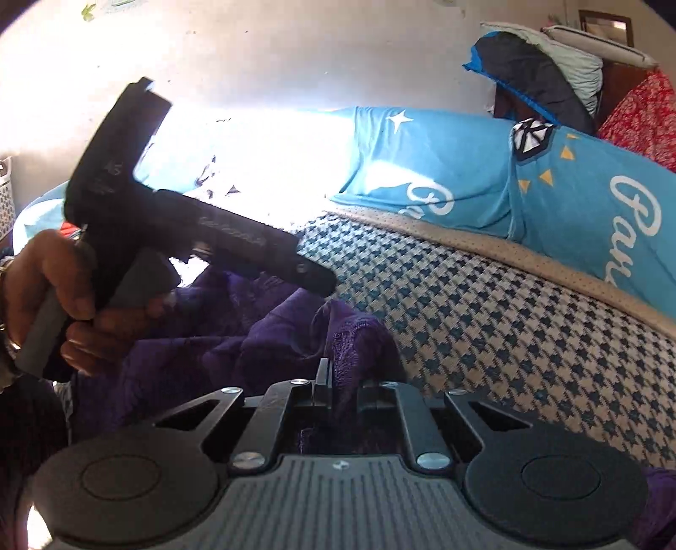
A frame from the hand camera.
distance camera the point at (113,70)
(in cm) 55.1 centimeters
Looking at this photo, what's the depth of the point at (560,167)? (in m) 0.299 meters
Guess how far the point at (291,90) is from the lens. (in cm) 87.2 centimeters
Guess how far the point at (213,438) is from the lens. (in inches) 2.6 inches
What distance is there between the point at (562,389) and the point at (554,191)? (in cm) 24.6 centimeters
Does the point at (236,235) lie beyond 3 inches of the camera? yes
